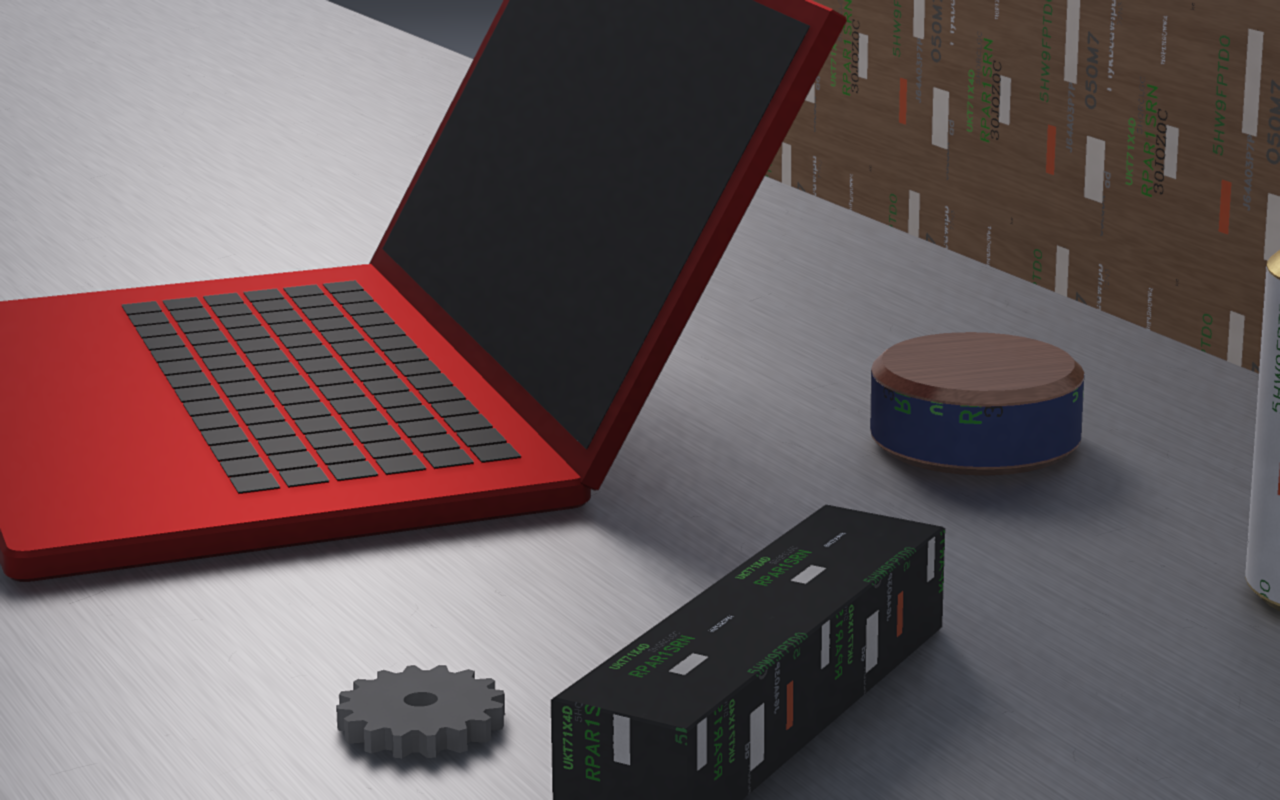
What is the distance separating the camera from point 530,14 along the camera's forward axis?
1.260 m

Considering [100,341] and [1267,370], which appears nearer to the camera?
[1267,370]

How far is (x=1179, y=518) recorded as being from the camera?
101.5cm

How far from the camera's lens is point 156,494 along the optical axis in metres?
1.014

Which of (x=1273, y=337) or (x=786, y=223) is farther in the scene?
(x=786, y=223)

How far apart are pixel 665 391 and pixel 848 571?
304mm

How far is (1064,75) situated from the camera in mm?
1781

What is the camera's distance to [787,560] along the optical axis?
0.879 meters

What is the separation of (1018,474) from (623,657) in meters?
0.301

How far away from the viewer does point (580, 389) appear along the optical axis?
1.057 meters

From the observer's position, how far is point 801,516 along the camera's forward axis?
3.348 feet

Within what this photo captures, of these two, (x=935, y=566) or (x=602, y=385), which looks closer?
(x=935, y=566)

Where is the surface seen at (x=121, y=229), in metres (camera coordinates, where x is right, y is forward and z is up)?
(-0.273, 1.425, 0.090)

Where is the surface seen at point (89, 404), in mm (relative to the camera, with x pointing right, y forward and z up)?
(-227, 1115, -2)

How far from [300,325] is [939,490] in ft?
1.063

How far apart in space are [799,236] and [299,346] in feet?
1.057

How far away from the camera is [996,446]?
105.3cm

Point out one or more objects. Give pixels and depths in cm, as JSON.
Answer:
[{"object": "laptop", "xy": [442, 322], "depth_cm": 120.6}, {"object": "can", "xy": [976, 403], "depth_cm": 104.8}]
